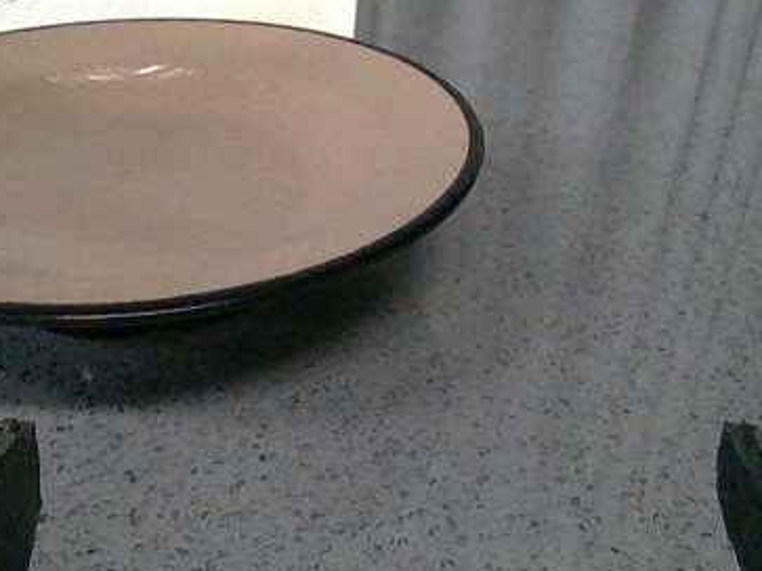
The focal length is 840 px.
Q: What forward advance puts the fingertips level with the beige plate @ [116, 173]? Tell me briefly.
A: 19.9 cm forward.
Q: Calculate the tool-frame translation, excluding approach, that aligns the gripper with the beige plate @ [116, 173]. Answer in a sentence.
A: Shift 7.2 cm left and 5.4 cm down.
